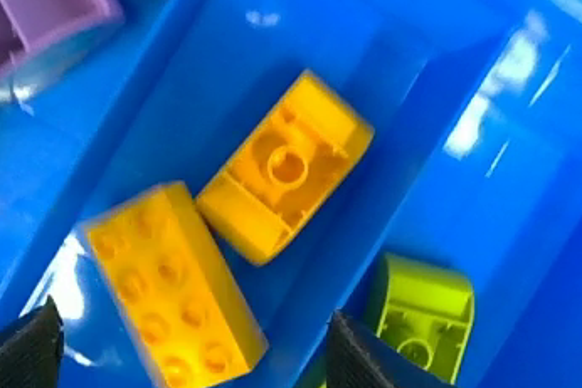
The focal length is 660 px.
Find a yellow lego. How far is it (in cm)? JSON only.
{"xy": [190, 321], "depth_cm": 20.6}
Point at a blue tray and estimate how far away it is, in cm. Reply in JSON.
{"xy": [560, 158], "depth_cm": 24.2}
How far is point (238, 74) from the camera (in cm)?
23.2
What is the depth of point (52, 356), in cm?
14.5
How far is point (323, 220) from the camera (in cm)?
23.8
